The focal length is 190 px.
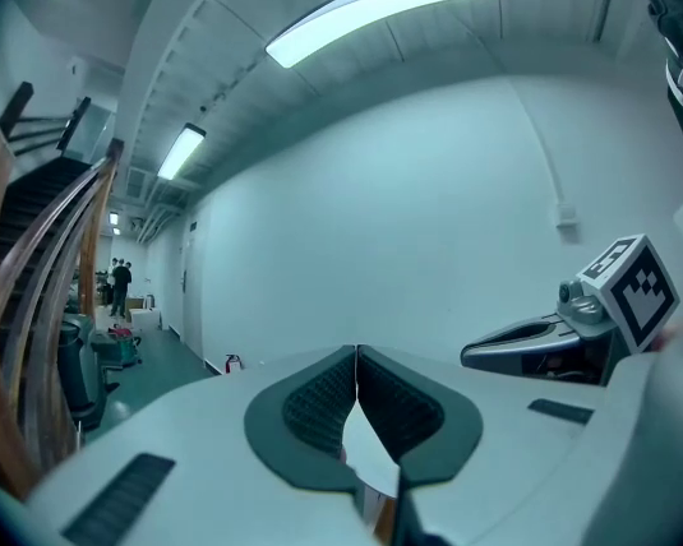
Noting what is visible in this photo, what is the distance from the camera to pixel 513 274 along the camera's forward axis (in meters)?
0.62

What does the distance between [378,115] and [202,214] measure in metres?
2.63

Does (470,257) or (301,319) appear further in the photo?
(301,319)

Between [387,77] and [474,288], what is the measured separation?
4.813 ft

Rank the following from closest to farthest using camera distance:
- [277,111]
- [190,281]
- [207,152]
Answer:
[277,111] → [207,152] → [190,281]

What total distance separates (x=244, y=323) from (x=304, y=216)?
3.459ft

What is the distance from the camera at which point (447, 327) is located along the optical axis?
0.76 metres

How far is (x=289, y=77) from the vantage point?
105.5cm

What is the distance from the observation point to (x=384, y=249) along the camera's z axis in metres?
0.93

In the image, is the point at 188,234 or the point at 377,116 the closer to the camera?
the point at 377,116

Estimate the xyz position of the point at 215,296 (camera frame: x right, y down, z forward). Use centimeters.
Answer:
(-136.7, 28.0, 192.8)

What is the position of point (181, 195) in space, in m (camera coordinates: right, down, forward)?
(-2.935, -1.314, 2.818)

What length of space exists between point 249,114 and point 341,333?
210.3 centimetres

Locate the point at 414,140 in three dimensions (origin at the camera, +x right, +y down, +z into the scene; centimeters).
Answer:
(38.3, -69.8, 84.3)

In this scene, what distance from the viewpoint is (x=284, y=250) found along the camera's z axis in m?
1.32

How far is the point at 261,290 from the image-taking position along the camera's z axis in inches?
57.17

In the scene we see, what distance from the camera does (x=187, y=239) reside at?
2.73 metres

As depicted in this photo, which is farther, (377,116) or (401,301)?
(377,116)

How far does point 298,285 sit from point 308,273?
4.41 inches

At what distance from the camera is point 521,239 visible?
59.8 centimetres

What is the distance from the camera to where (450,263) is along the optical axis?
76.3cm

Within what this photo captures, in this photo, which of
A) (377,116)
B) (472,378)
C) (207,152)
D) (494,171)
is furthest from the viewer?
(207,152)

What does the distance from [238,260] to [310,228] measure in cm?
90.6
